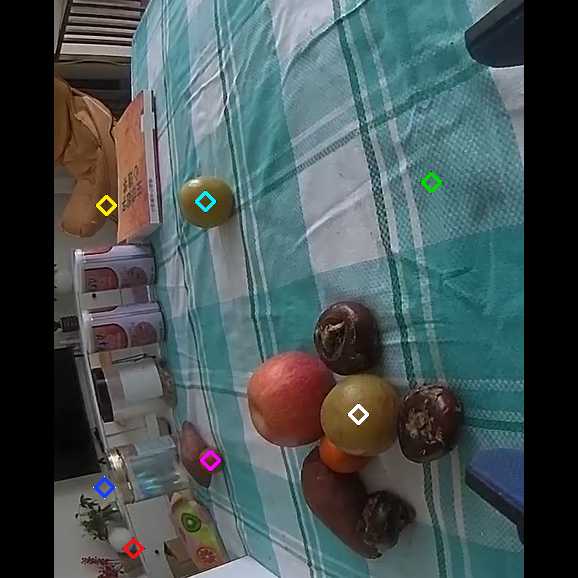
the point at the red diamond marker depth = 2670 mm
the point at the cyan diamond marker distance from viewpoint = 396 mm
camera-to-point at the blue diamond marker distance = 2716 mm
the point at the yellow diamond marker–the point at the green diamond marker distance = 1960 mm
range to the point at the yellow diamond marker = 1929 mm
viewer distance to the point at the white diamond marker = 242 mm
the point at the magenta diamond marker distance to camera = 524 mm
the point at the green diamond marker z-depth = 223 mm
